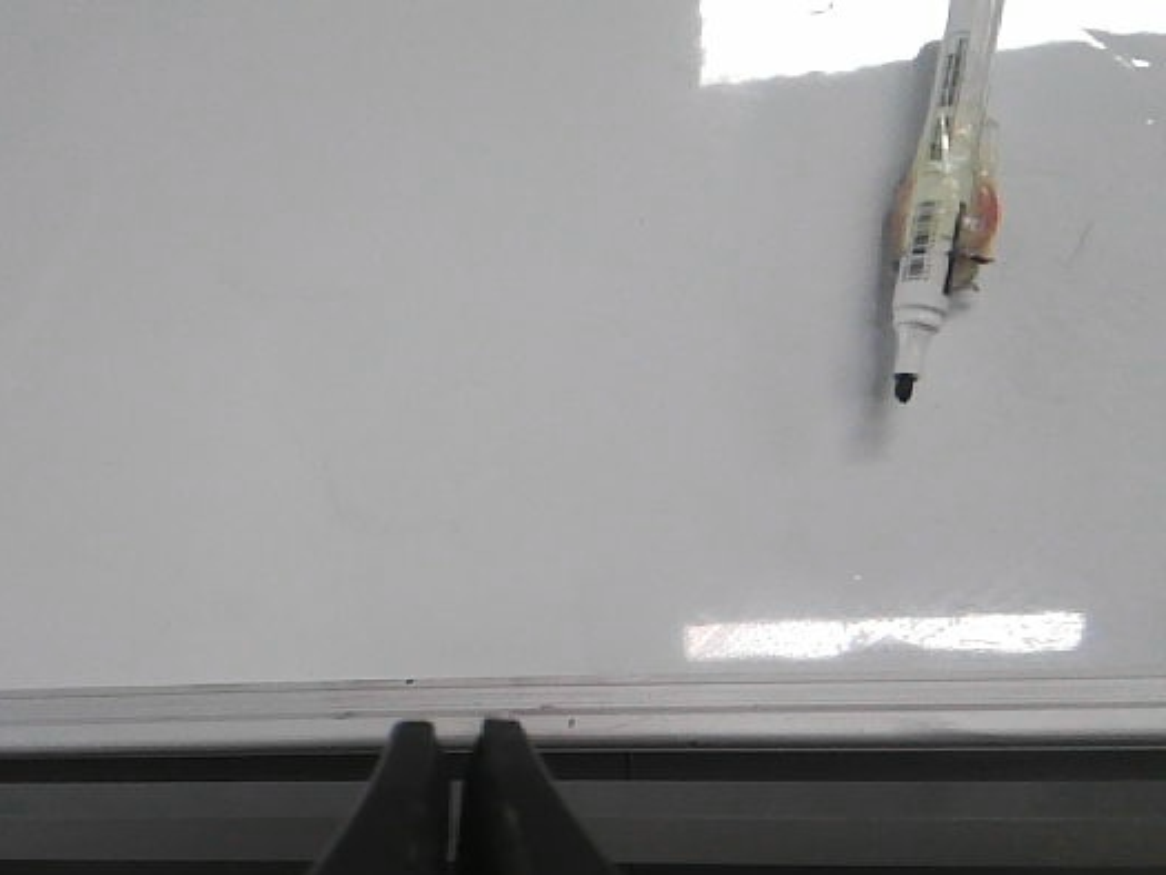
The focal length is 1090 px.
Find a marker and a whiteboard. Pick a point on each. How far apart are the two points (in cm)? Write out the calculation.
Marker: at (947, 194), depth ≈ 31.2 cm
Whiteboard: at (200, 343), depth ≈ 35.9 cm
Difference across the image ≈ 22.5 cm
Depth difference = 35.9 − 31.2 = 4.7 cm
Distance = √(difference across the image² + depth difference²) = √(22.5² + 4.7²) = 23.0 cm
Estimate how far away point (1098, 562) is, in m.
0.314
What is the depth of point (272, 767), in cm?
33.7
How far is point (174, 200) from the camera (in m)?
0.371
